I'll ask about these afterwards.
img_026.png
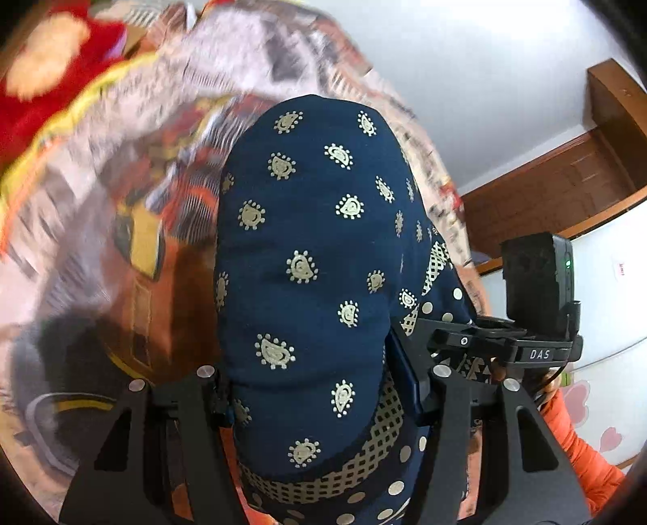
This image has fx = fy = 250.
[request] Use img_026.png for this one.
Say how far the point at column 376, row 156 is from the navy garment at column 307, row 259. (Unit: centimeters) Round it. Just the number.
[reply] 5
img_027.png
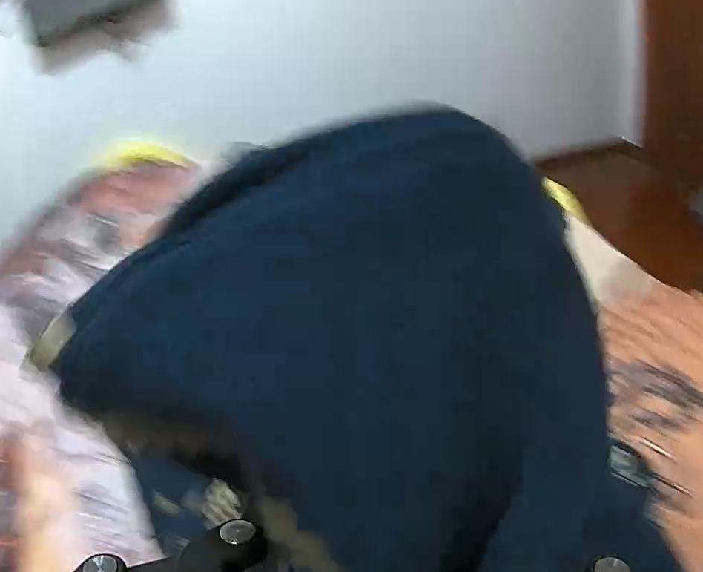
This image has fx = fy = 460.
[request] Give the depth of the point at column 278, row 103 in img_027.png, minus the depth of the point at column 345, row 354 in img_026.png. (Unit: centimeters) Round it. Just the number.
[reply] 129
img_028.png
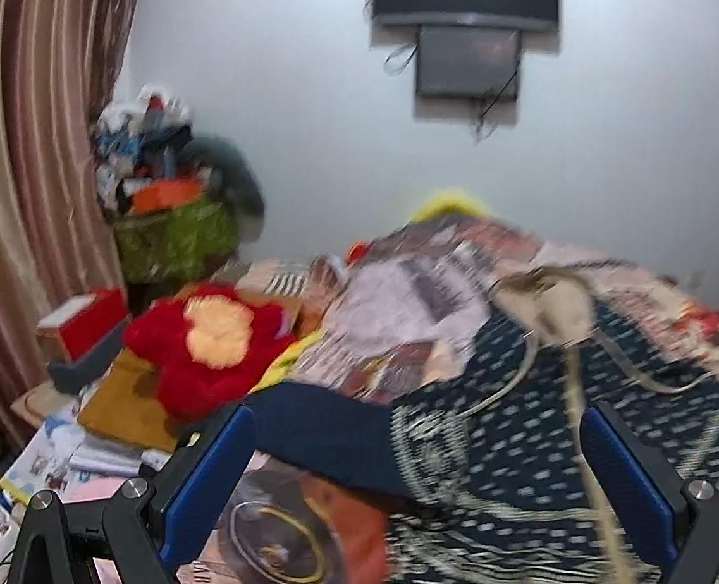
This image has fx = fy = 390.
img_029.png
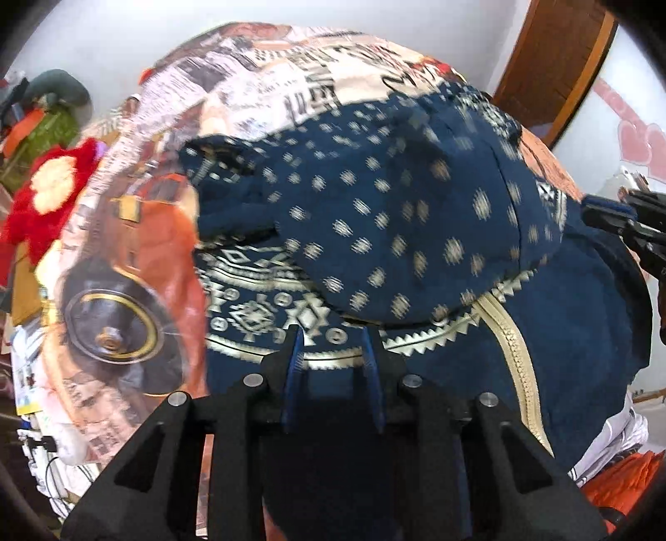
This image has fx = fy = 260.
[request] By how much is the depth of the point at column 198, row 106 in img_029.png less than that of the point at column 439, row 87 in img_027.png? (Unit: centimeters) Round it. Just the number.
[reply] 122
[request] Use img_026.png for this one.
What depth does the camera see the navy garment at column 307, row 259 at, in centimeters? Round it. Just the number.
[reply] 8
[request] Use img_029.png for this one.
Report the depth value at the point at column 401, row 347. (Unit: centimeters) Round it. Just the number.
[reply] 14
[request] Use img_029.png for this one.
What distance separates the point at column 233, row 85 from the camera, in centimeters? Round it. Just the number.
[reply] 39
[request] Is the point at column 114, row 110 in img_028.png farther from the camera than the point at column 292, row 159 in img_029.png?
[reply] yes
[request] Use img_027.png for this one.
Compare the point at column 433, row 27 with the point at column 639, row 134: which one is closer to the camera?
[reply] point at column 433, row 27
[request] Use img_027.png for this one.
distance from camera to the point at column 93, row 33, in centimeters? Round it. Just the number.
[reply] 102
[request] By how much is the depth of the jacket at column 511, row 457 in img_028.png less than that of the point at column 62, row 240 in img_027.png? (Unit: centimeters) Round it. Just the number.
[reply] 16
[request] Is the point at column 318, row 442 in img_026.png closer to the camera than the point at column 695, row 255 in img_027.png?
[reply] yes
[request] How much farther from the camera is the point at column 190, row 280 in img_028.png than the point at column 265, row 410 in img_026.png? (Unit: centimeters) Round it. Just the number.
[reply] 140
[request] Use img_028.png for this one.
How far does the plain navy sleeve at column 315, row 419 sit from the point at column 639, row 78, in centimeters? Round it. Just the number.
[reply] 174
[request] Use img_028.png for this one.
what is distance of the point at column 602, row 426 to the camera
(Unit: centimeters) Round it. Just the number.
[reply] 9
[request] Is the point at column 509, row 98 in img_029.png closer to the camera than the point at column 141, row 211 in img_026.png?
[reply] no
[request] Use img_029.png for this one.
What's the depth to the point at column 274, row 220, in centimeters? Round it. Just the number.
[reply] 22
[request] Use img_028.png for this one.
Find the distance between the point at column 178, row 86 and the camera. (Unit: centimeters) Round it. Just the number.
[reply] 160
